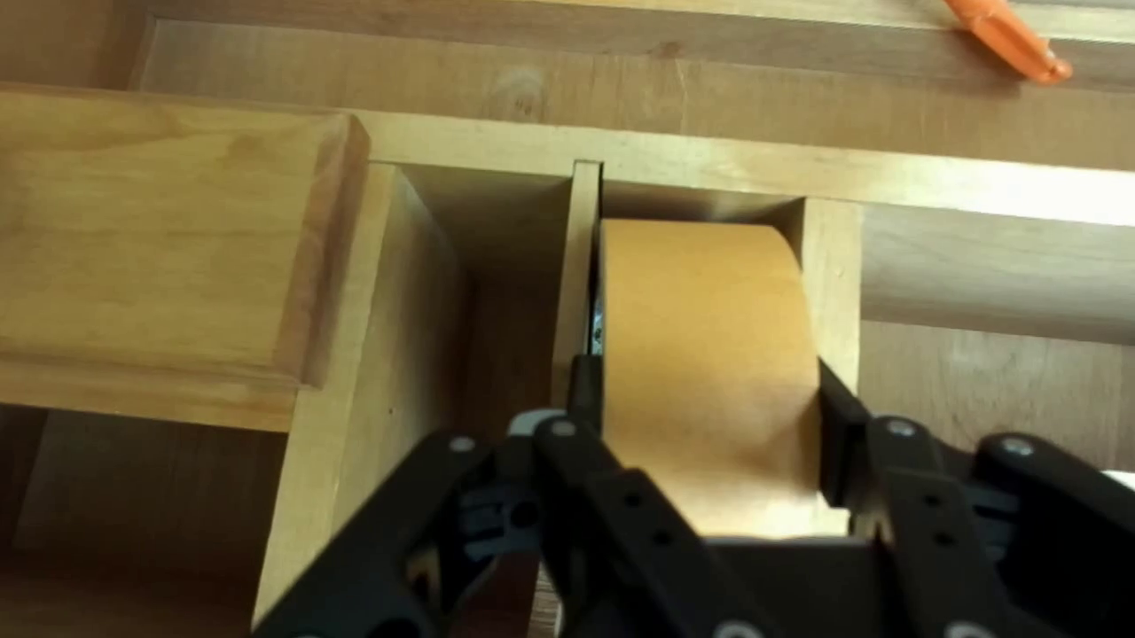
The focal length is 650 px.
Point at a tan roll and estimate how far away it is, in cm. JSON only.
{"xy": [711, 370], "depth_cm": 15.0}
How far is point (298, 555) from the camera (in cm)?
17.7
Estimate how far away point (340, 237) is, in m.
0.19
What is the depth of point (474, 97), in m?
0.37
